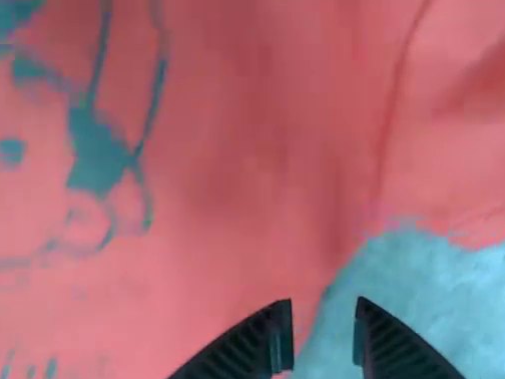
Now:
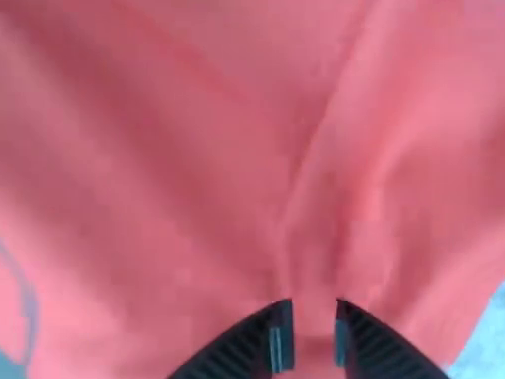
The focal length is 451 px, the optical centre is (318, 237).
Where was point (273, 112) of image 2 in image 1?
out of view
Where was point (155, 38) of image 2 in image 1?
out of view
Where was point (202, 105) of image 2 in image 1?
out of view
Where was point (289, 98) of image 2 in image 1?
out of view
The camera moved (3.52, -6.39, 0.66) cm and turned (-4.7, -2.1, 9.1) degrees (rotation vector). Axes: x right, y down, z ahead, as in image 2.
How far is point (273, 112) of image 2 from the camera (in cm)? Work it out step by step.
In image 1: out of view, so can't triangulate
Depth by eye ≈ 11.5 cm
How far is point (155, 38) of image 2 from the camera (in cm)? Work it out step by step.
In image 1: out of view, so can't triangulate
Depth by eye ≈ 10.6 cm
